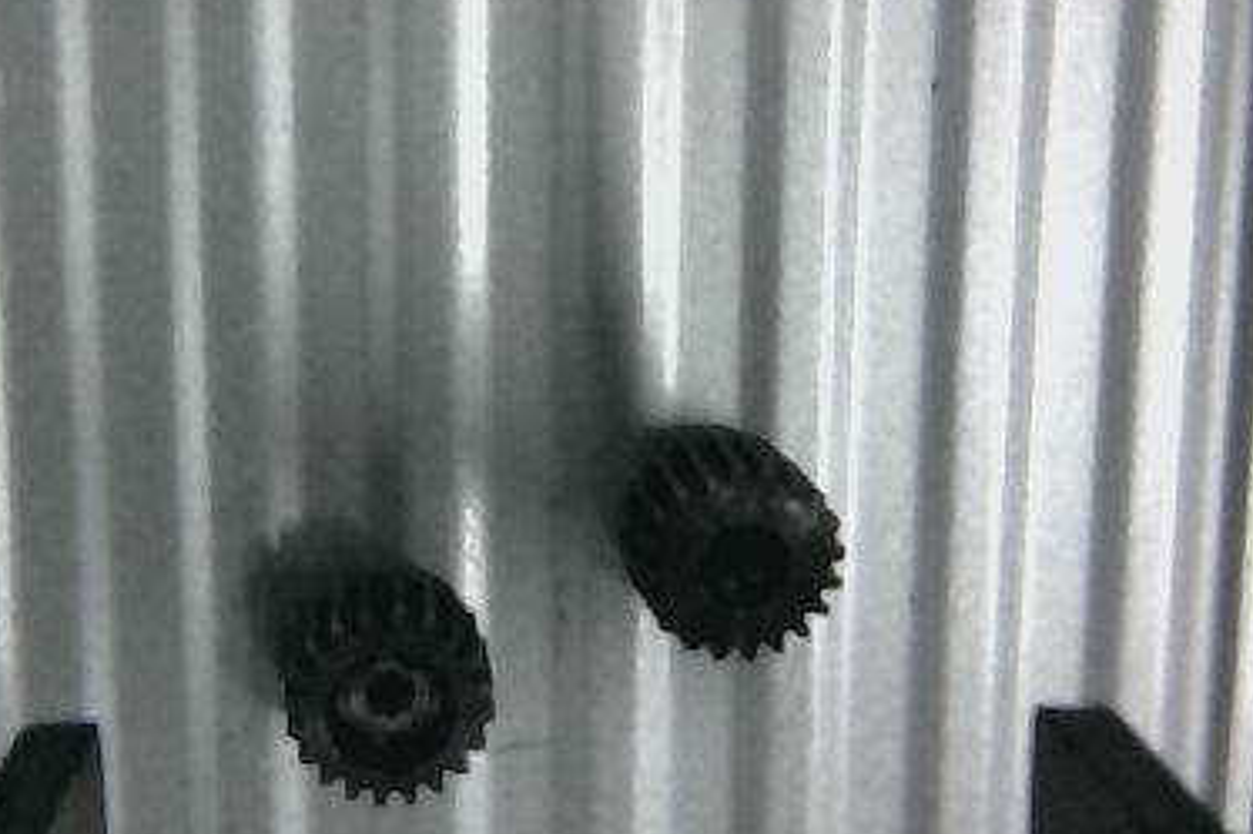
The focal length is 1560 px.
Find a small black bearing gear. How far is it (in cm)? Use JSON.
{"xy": [728, 534], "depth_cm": 15.8}
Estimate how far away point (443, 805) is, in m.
0.171
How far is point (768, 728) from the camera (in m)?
0.173
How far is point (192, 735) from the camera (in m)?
0.167
